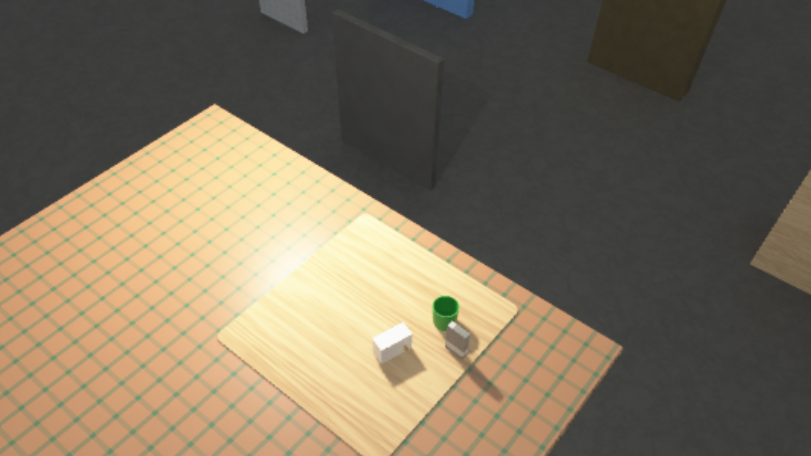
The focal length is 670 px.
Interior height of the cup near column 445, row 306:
42 millimeters
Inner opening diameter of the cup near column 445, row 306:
43 millimeters
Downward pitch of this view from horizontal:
47 deg
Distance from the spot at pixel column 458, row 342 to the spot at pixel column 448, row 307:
93 millimeters
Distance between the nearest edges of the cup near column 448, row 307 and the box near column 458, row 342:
22 millimeters
